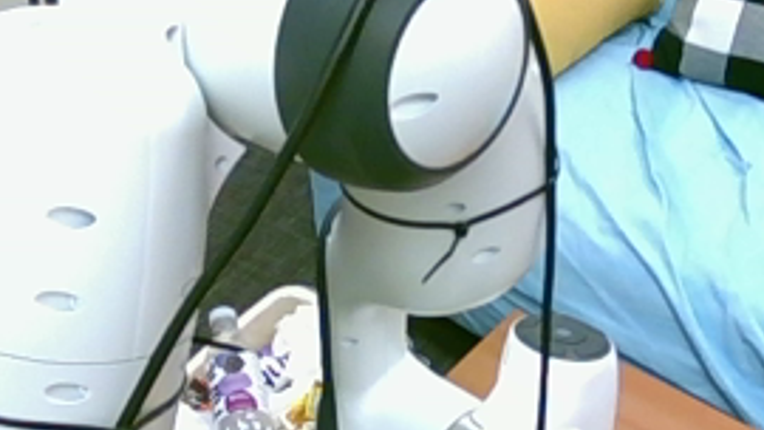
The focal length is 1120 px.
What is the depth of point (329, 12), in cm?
38.4
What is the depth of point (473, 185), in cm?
53.8
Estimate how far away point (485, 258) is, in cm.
56.9
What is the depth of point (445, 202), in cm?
54.4
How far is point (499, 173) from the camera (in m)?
0.539
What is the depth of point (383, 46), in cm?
38.1
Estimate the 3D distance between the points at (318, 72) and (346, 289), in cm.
28.2
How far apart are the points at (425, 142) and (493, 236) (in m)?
0.155
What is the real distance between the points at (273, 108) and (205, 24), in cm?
4.2
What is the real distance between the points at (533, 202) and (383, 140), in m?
0.176
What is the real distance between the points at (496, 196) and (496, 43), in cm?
14.6
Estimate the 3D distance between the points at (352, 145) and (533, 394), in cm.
37.0
